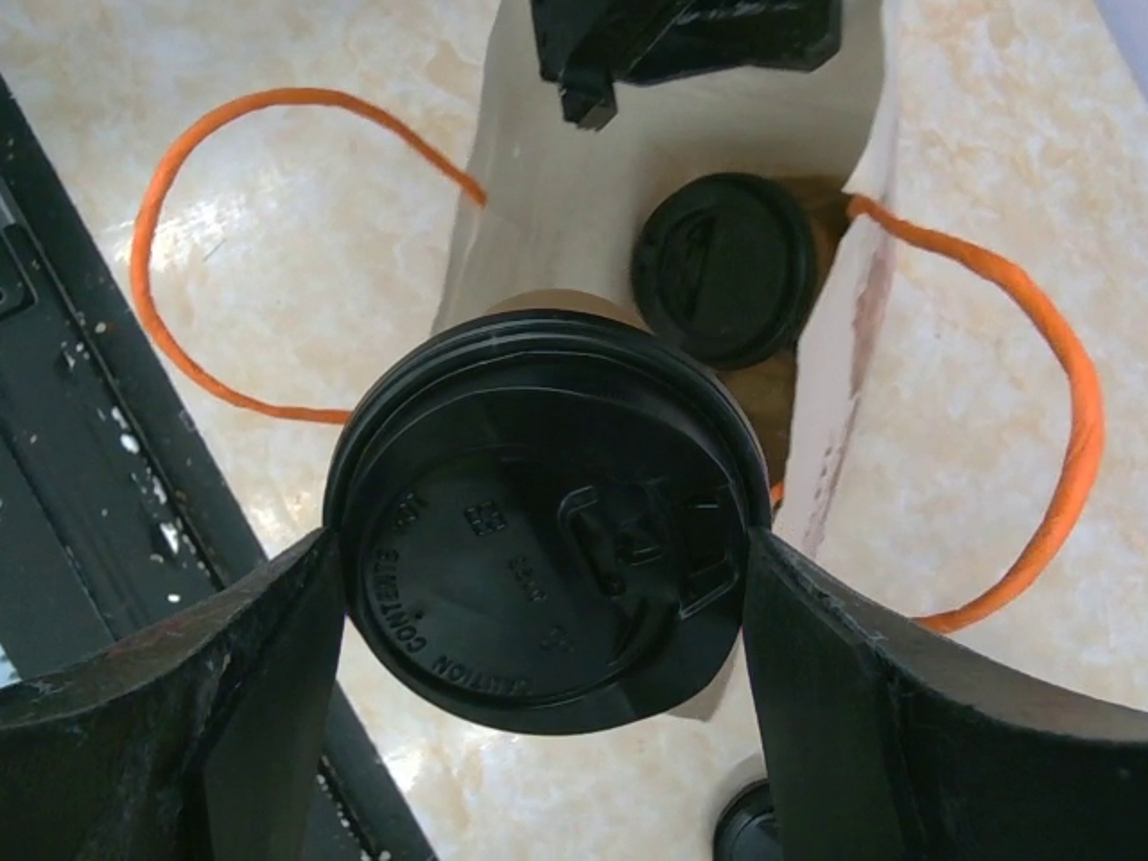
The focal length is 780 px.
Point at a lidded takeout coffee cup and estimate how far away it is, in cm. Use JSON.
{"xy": [537, 513], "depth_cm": 13.7}
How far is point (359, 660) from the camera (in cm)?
46.9
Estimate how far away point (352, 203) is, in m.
0.484
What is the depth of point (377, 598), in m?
0.143
